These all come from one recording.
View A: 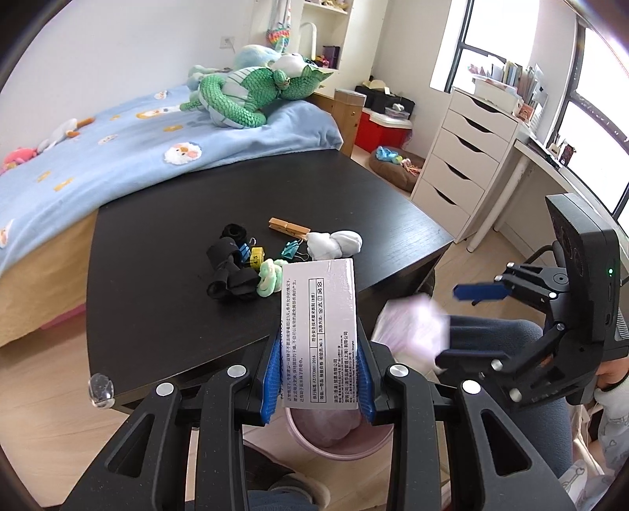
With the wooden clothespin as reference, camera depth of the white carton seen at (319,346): closer.
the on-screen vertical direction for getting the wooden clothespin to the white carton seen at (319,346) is down
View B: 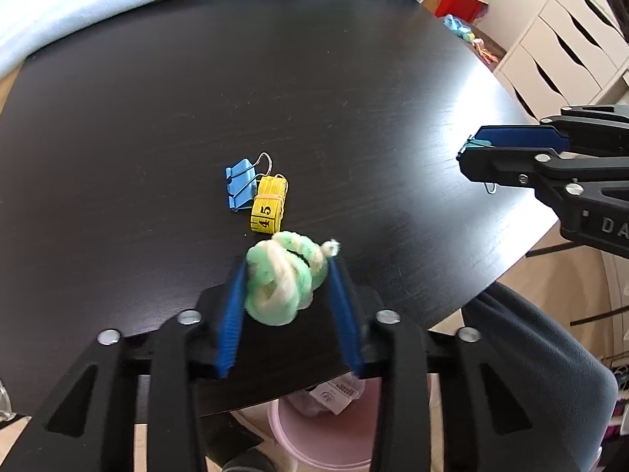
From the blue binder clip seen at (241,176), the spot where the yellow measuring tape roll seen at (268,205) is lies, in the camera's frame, 0.016m to the right, 0.015m down and 0.016m back.
